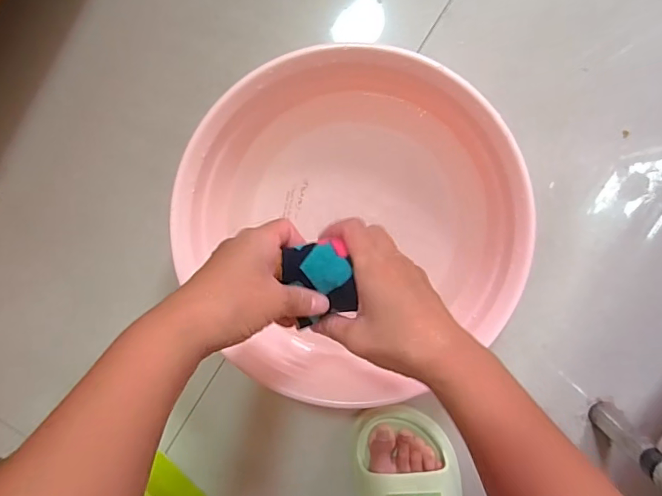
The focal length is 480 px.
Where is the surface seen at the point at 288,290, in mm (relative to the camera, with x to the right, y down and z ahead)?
(-28, 28, 317)

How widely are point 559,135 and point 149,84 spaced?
452 mm

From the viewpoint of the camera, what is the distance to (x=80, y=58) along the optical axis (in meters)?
0.530

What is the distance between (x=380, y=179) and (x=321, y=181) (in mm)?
62

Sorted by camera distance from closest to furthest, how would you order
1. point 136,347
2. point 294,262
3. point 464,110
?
point 136,347 → point 294,262 → point 464,110

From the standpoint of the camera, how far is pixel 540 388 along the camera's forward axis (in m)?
0.514

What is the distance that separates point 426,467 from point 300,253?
1.025 ft

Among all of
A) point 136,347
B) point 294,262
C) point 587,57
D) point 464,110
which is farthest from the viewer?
point 587,57

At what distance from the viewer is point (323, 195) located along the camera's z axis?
1.698ft

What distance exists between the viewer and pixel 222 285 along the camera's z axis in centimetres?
28.1

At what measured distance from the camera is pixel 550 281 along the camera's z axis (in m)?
0.523

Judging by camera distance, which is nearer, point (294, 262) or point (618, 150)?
point (294, 262)

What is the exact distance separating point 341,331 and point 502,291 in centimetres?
17.2

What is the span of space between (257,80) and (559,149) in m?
0.324

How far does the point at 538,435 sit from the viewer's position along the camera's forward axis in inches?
10.93

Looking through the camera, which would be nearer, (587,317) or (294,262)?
(294,262)

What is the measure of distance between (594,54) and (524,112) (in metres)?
0.088

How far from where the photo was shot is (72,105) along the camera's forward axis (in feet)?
1.754

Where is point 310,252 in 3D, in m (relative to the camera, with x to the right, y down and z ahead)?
(-0.014, 0.003, 0.337)

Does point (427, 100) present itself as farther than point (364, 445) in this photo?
No

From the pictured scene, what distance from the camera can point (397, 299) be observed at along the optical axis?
32.1 cm

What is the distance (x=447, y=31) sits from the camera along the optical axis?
50.7cm

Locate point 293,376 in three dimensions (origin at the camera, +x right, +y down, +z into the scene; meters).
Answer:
(-0.034, 0.119, 0.448)
